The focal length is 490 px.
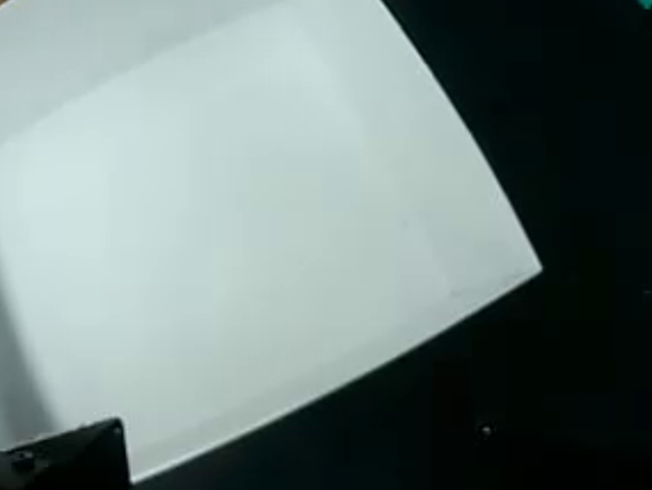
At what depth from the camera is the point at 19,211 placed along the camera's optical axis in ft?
1.141

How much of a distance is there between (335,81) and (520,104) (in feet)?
0.530

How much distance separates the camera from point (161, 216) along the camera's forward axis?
13.82 inches

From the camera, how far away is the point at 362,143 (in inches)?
14.46

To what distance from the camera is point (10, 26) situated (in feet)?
0.834

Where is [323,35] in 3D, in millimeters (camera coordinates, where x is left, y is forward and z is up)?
(0, 349, 161)

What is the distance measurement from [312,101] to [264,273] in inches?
5.53

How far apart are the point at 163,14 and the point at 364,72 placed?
0.166 m

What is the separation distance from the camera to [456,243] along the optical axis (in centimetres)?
30.2

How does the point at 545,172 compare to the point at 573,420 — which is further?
the point at 545,172

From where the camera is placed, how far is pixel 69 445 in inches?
3.41

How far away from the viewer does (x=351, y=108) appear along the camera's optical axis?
0.372 metres

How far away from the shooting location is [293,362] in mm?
336

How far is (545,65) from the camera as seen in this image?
394 millimetres

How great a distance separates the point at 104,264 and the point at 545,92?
15.74 inches

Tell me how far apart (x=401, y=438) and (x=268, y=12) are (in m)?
0.363

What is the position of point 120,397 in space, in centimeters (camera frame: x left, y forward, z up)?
(15.3, 32.6, -11.4)

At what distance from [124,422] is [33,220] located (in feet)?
0.593

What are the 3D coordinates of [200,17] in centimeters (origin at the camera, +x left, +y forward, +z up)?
(10.1, 35.8, 18.8)
